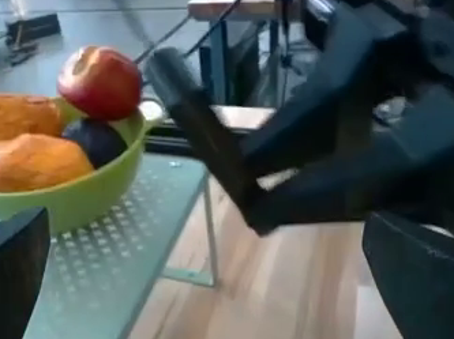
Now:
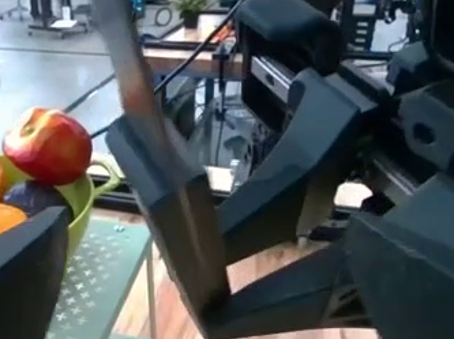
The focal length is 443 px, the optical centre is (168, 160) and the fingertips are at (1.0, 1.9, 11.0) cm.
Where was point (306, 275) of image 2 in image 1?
[330, 174]
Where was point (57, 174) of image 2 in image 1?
[110, 110]
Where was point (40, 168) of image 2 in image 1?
[93, 104]
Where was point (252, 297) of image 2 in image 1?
[284, 193]
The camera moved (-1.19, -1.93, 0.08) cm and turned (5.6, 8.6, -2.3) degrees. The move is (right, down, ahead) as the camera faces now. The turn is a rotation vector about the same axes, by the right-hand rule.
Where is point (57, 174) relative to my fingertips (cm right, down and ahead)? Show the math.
Same point in image 1: (110, 110)
Lens distortion: small
With the camera's turn undone = (110, 110) rotated by (-5.6, -8.6, 2.3) degrees = (42, 149)
Disparity in y = 149 - 174 = -25 px
Pixels from centre = 149 - 160 = -11 px
Depth = (focal length * move down - pixels from centre * move ahead) / disparity = (443 * (-1.93) - (-11) * 0.08) / (-25) = (-854.99 - (-0.88)) / (-25) = -854.11 / (-25) = 34.2 cm
Right of the camera = (x - centre x) * depth / focal length = (57 - 168) * 34.2 / 443 = -8.6 cm
Down from the camera = (y - centre y) * depth / focal length = (174 - 160) * 34.2 / 443 = 1.1 cm
Offset = (right, down, depth) - fingertips = (-8.6, 1.1, 34.2) - (1.0, 1.9, 11.0) = (-9.6, -0.8, 23.2) cm
If I closed now, would that point be between the fingertips? no
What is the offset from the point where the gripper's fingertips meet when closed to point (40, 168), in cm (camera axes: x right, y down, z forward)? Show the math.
Same point in image 1: (93, 104)
Lens distortion: small
With the camera's turn undone = (93, 104) rotated by (-5.6, -8.6, 2.3) degrees = (25, 142)
Disparity in y = 142 - 168 = -26 px
Pixels from centre = 142 - 160 = -18 px
Depth = (focal length * move down - pixels from centre * move ahead) / disparity = (443 * (-1.93) - (-18) * 0.08) / (-26) = (-854.99 - (-1.44)) / (-26) = -853.55 / (-26) = 32.8 cm
Right of the camera = (x - centre x) * depth / focal length = (40 - 168) * 32.8 / 443 = -9.5 cm
Down from the camera = (y - centre y) * depth / focal length = (168 - 160) * 32.8 / 443 = 0.6 cm
Offset = (right, down, depth) - fingertips = (-9.5, 0.6, 32.8) - (1.0, 1.9, 11.0) = (-10.5, -1.3, 21.8) cm
If I closed now, would that point be between the fingertips? no
